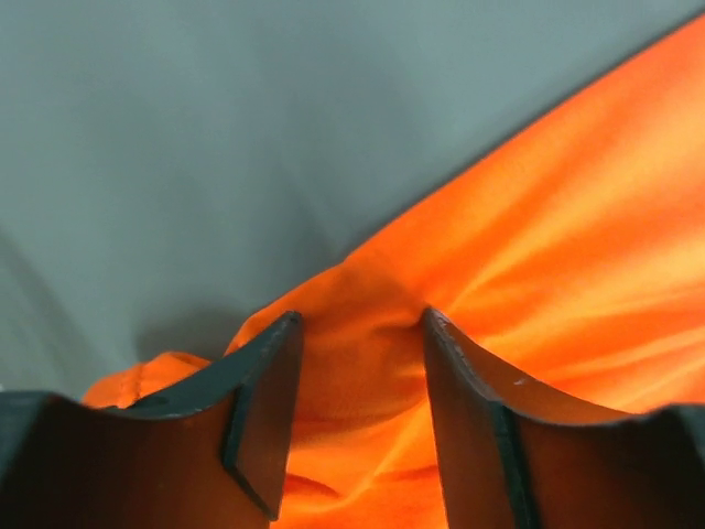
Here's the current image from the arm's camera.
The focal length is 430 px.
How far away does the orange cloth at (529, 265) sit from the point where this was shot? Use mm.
approx. 144 mm

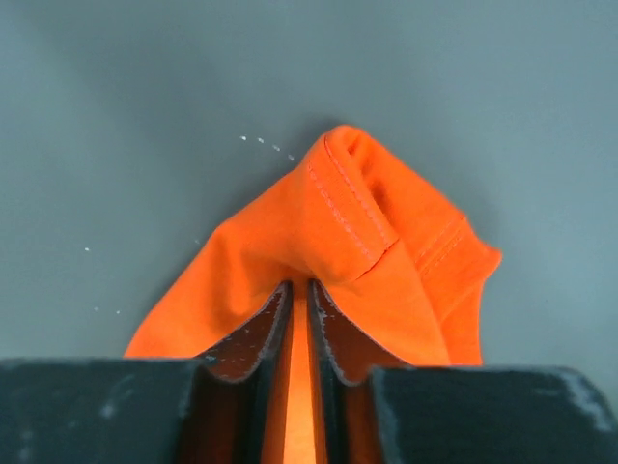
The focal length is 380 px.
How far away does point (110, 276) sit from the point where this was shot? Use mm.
approx. 149 mm

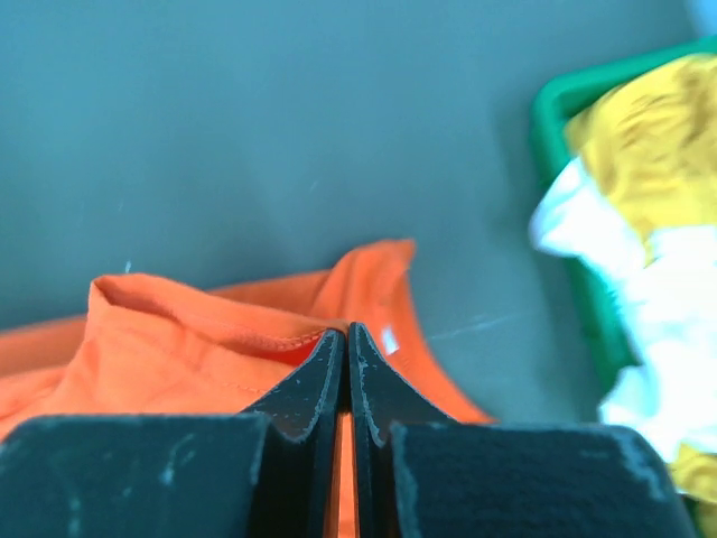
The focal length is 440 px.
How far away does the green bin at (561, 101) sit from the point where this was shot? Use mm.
approx. 310 mm

